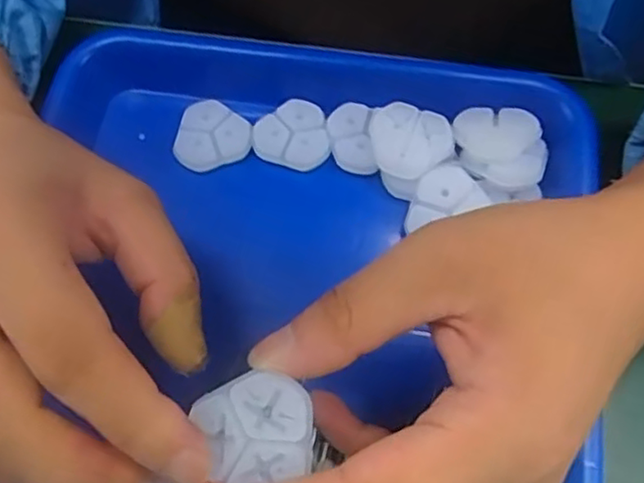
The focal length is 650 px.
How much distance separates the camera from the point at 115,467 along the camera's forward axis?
17.5 cm

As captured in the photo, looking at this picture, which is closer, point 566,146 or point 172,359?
point 172,359

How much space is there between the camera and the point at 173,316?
205 mm

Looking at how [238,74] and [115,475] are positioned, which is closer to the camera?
[115,475]

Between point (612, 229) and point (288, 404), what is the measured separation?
109 millimetres

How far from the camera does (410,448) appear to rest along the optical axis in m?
0.163

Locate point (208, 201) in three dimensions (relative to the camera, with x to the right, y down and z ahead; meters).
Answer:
(-0.057, -0.020, 0.318)

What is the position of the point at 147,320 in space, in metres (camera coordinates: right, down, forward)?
(-0.057, 0.026, 0.207)

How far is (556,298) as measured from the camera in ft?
0.572

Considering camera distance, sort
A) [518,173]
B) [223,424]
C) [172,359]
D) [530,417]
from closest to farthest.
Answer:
1. [530,417]
2. [223,424]
3. [172,359]
4. [518,173]

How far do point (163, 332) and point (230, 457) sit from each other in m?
0.046

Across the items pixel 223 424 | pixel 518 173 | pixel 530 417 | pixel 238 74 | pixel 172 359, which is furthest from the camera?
pixel 238 74

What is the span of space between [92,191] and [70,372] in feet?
0.238

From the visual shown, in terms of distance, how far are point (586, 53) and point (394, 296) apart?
20.2 centimetres

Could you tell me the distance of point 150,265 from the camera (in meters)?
0.210

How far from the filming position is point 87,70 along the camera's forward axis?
0.311 meters

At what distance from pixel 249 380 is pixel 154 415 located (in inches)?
1.13

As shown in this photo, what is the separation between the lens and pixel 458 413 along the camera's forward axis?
16.4 cm

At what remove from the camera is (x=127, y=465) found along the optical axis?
177 mm

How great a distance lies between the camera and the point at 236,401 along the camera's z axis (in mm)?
182

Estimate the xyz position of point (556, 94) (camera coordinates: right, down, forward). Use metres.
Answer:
(0.104, -0.065, 0.294)

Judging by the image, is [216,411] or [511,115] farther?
[511,115]

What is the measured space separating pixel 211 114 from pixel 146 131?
0.035 m
